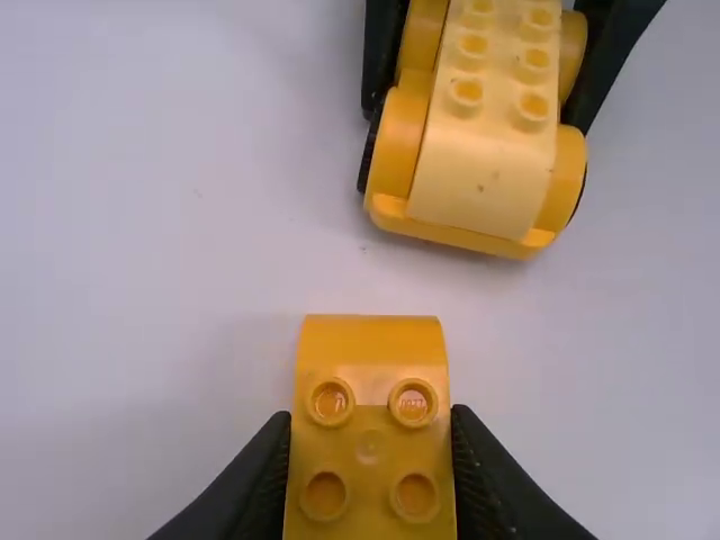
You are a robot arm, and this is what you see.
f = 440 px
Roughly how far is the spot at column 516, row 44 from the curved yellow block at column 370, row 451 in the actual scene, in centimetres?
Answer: 10.9 cm
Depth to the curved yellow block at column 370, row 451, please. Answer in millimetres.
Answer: 83 mm
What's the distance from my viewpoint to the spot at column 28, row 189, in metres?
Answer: 0.130 m
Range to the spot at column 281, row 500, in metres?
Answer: 0.078 m
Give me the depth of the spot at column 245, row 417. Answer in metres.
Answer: 0.112 m
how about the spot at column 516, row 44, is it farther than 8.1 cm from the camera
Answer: yes
